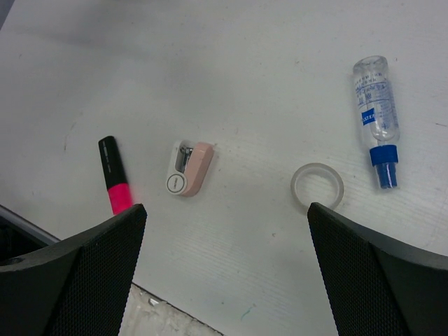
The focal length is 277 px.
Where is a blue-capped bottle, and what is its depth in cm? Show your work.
Pixel: (376, 116)
Opposite edges: (367, 57), (390, 188)
Span in the image = sqrt((390 - 367)**2 + (188 - 57)**2) = 133 px
Real span ~ 13.1 cm
Depth = focal length * real span / span in the image = 277 * 13.1 / 133 = 27.3 cm
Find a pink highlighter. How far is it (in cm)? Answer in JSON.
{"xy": [114, 176], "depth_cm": 34.0}
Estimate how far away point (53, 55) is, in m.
0.442
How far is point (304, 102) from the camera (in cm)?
30.7
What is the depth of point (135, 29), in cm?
40.2
